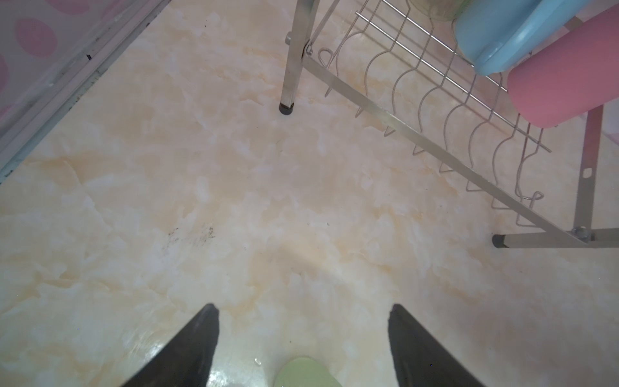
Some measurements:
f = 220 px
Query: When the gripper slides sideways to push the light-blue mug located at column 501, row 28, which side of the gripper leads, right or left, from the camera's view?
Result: right
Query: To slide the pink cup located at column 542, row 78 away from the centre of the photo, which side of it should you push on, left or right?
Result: left
